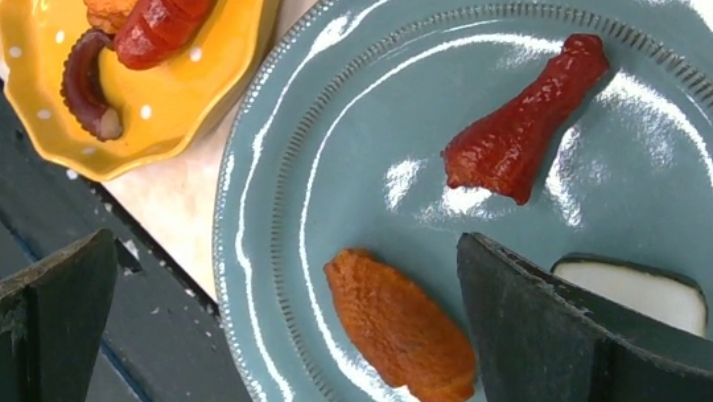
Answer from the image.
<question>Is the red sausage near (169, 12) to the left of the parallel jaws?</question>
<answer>Yes.</answer>
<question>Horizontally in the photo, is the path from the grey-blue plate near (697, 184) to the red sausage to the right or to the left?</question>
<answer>left</answer>
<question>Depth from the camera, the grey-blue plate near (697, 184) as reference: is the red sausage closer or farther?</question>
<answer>farther</answer>
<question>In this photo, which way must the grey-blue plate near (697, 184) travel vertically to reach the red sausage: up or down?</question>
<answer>up</answer>
